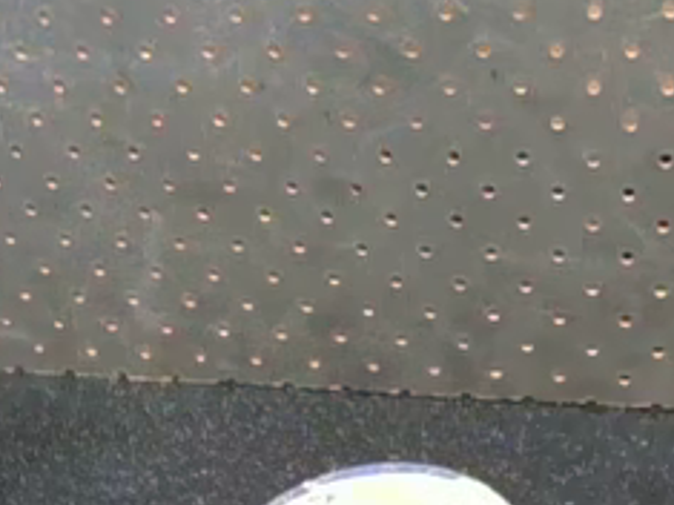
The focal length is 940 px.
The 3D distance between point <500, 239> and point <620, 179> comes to 5 cm.
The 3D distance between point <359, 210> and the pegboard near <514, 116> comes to 7 cm.
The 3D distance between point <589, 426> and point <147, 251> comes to 20 cm.
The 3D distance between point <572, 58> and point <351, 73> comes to 8 cm.
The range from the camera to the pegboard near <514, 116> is 33 cm.
